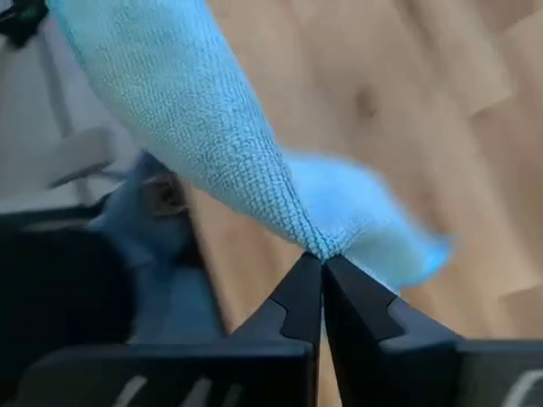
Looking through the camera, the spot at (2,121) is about two hundred thirty-four centimetres away.
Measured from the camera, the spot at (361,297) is seven centimetres away.
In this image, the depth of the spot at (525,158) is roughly twenty-seven centimetres.
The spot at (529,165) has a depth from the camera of twenty-seven centimetres.
